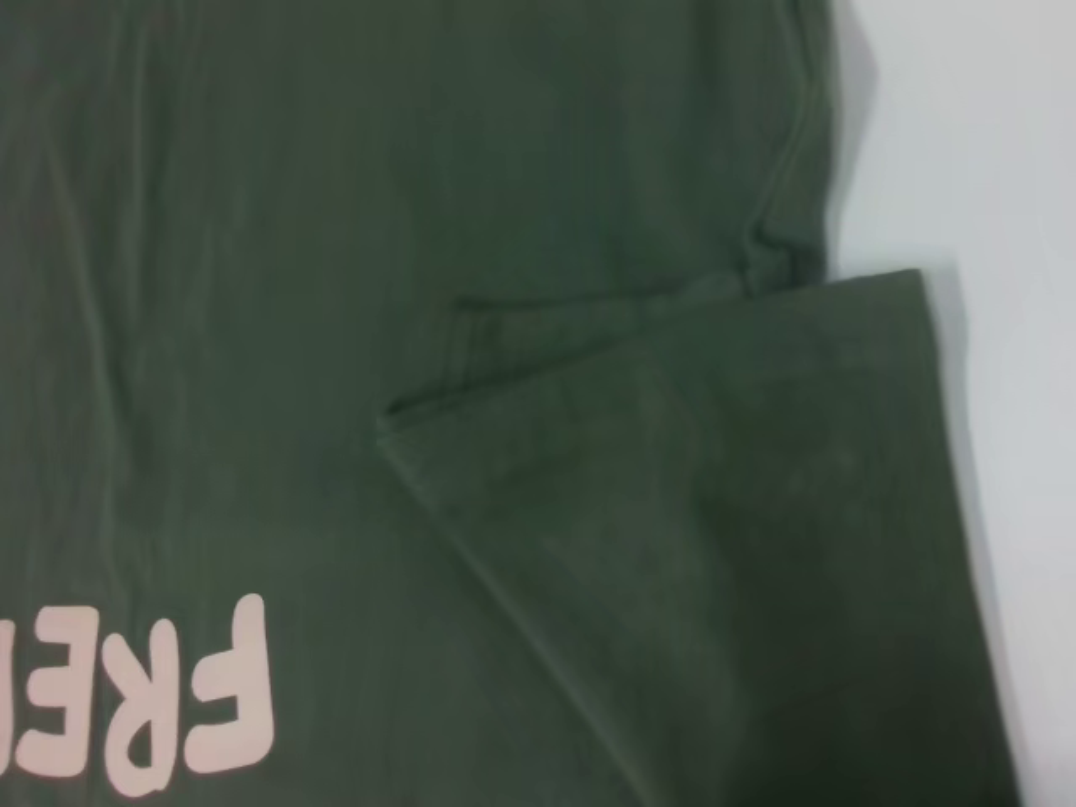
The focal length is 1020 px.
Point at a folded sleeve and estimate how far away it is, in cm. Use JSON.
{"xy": [706, 503], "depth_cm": 21.7}
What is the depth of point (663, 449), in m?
0.223
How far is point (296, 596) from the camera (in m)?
0.284
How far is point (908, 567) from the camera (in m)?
0.200
